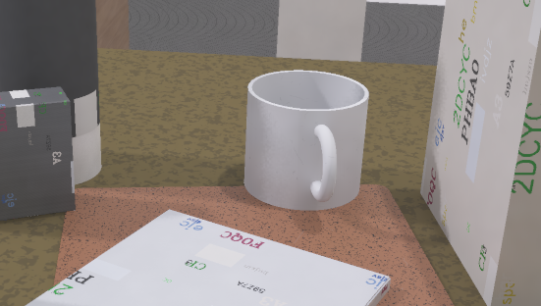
[request] In terms of distance from the camera, by what margin does the spot at 260,187 exceed the spot at 215,296?
[reply] 140mm
[request] Which is at a greater distance from the camera, the box at 534,115 or the spot at 433,208?
[reply] the spot at 433,208
[request] Estimate the distance from the camera to the mug at 304,138.
[reply] 656mm
[request] What depth would a depth sensor at the camera report for the spot at 482,216?
[reply] 582mm
